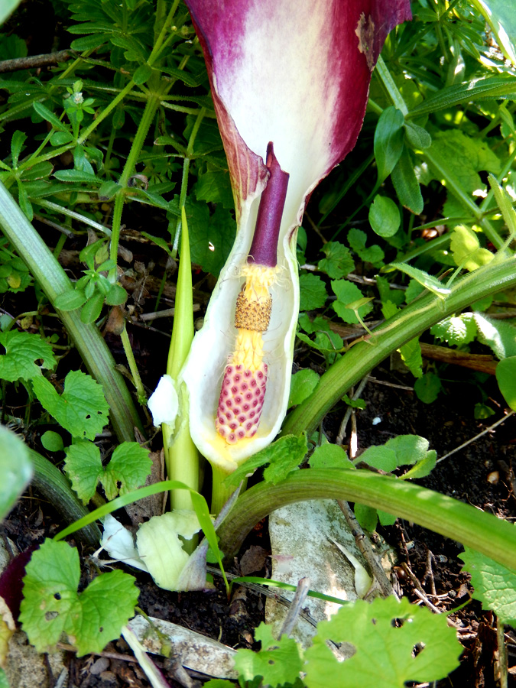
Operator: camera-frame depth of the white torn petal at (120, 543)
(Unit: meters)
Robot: That's 0.266 meters.
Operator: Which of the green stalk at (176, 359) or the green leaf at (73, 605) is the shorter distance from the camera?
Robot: Going with the green leaf.
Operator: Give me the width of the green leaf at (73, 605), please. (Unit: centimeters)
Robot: Approximately 2.7 centimeters.
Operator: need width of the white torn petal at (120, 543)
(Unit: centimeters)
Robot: Probably around 0.8 centimeters.
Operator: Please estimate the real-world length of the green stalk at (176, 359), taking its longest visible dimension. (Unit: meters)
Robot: 0.087 meters end to end.
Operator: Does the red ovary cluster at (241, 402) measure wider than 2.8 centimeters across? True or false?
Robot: False
